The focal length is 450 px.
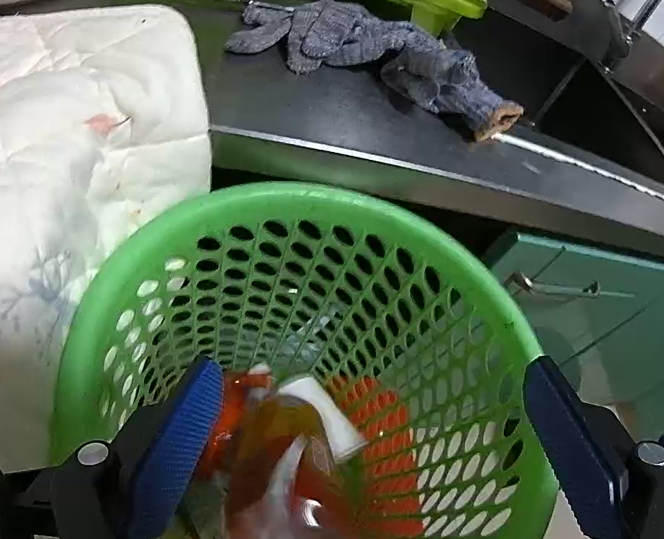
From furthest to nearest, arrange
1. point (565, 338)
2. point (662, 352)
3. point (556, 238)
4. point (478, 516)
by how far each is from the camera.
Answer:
1. point (662, 352)
2. point (565, 338)
3. point (556, 238)
4. point (478, 516)

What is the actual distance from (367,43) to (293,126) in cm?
9.9

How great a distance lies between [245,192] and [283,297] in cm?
11.9

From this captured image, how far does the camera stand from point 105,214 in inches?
8.25

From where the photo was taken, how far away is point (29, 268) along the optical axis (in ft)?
0.497

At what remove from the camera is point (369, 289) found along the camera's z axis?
1.095 ft

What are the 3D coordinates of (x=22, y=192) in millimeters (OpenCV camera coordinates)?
(-136, -31, 159)

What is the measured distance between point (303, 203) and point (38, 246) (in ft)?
0.532

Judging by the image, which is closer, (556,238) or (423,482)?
(423,482)

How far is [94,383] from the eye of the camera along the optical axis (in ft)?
0.582

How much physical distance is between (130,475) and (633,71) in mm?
1053

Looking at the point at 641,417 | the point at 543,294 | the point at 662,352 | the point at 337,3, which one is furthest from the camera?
the point at 641,417

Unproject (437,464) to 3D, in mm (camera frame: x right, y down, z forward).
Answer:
(76, 148, 306)

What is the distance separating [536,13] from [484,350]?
0.685m

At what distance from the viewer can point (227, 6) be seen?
0.326 m

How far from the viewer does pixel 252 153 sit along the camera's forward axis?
261mm

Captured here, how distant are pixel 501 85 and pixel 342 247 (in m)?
0.621

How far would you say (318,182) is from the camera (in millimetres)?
283

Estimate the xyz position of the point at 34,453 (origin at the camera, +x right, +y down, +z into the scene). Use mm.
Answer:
(-117, 72, 134)

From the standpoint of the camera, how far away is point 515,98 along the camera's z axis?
765 millimetres

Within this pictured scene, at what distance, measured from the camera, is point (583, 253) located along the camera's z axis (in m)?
0.387

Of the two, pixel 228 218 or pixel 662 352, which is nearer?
pixel 228 218
